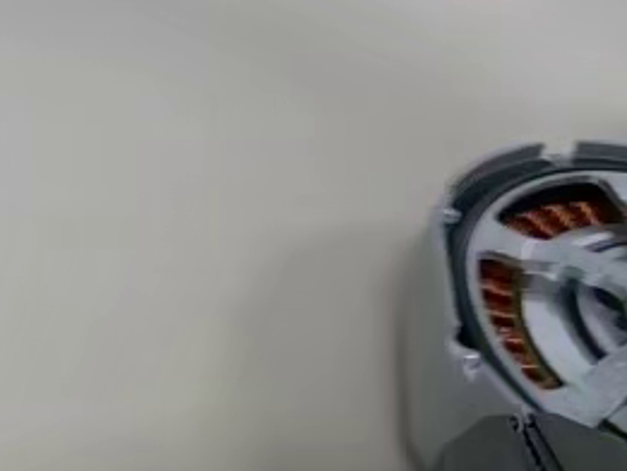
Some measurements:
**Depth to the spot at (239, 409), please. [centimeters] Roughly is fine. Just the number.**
15

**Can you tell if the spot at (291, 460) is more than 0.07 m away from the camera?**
yes

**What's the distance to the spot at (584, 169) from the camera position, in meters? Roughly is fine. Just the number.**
0.18

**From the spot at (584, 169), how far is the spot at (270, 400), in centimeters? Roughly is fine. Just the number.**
8

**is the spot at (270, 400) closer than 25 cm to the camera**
yes

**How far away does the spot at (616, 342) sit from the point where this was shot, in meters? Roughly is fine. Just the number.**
0.15

